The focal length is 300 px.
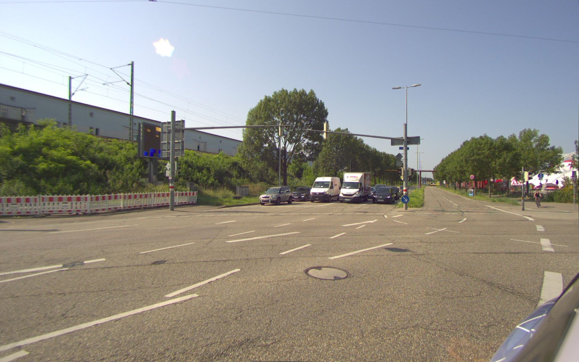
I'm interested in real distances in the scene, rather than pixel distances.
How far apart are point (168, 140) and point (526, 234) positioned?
19.9 meters

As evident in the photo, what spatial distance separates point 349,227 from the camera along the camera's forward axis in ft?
38.9

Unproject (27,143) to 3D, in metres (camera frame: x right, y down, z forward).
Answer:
(-16.78, -2.15, 19.47)

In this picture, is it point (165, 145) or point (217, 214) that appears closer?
point (217, 214)

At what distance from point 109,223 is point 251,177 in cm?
2978

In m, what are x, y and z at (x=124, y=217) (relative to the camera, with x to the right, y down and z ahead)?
(-8.67, 2.07, 16.10)

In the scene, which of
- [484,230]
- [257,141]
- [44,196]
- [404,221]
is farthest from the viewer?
[257,141]

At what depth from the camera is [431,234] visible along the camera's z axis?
383 inches

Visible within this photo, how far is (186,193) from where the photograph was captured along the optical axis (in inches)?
920

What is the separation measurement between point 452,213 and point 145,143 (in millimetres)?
23366

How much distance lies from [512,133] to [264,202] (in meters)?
40.2

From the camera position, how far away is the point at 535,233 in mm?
10501

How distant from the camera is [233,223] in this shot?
42.2 feet

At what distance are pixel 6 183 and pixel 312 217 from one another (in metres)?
17.2

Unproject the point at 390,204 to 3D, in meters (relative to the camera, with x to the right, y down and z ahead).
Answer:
(9.50, 2.35, 27.20)

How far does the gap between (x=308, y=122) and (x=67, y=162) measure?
2377 centimetres

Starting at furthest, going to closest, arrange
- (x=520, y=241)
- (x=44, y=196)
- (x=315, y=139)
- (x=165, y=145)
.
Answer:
(x=315, y=139) > (x=165, y=145) > (x=44, y=196) > (x=520, y=241)

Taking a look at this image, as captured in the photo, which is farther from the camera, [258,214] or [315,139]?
[315,139]

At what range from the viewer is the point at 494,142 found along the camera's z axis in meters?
38.7

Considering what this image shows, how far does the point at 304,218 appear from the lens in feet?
49.1

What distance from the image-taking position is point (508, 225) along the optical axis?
13164 mm

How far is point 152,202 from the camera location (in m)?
20.6
